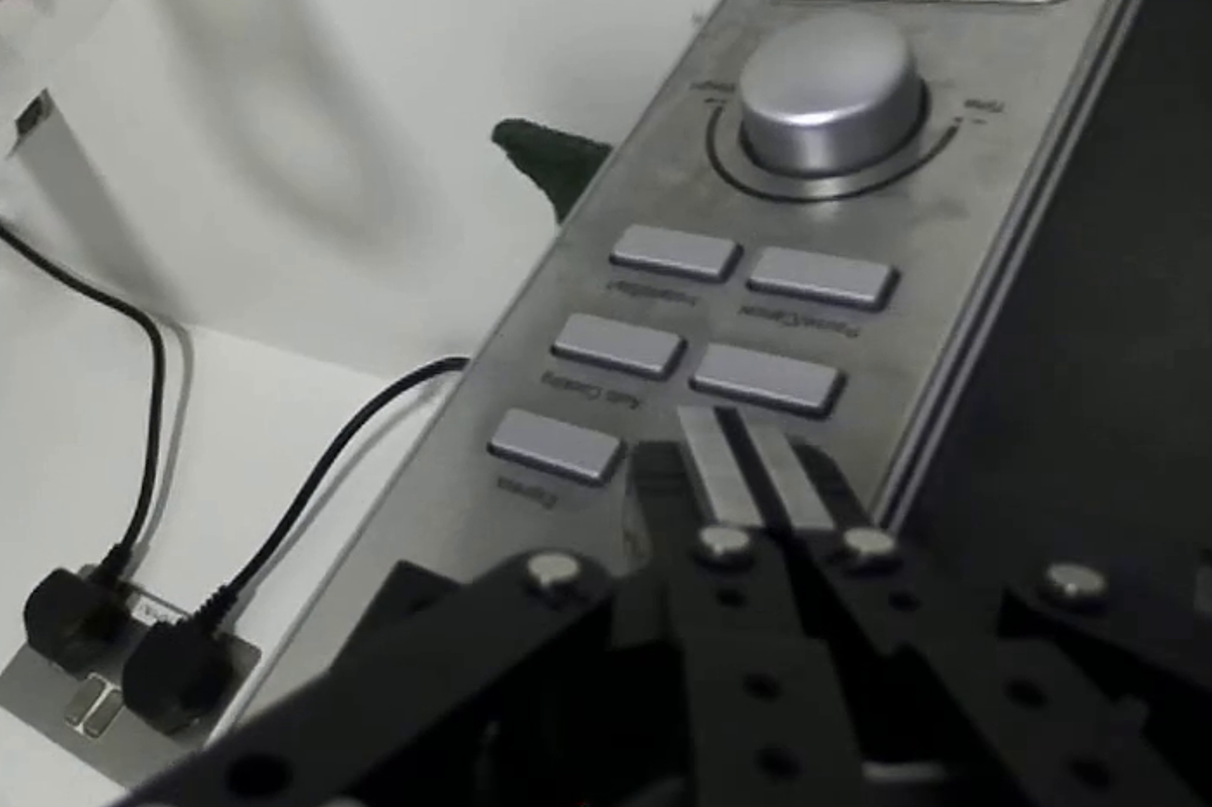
- How wide is the knob from the gripper's point of view (millimetres)?
= 30
- depth of the knob
I need it in millimetres.
= 205
